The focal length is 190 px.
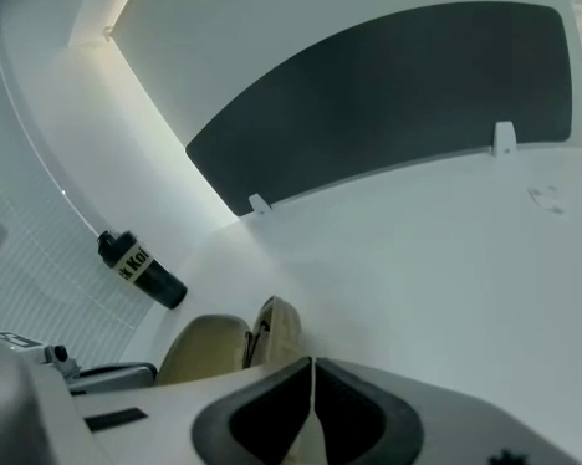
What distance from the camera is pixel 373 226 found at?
23.7cm

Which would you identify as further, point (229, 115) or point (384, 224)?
point (229, 115)

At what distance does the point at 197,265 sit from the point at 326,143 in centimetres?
44.3

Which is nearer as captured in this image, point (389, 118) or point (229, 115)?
point (389, 118)

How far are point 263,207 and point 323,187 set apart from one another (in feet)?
0.55

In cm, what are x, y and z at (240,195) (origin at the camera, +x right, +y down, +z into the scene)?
(-13.3, -9.8, 50.0)

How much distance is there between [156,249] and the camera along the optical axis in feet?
1.90

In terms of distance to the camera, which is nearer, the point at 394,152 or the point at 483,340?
the point at 483,340

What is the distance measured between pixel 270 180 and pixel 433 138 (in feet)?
1.11

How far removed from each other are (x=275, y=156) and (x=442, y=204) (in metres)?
0.32

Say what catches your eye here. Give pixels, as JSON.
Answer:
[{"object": "case", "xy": [228, 346]}]

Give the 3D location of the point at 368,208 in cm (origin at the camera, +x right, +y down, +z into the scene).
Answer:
(11.8, -3.9, 27.4)

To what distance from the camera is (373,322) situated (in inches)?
5.52

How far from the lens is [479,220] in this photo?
150 millimetres

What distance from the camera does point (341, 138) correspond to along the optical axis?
32.2 centimetres

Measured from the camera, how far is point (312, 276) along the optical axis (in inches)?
8.94

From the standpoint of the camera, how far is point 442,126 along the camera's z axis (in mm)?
237

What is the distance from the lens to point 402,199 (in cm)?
24.8
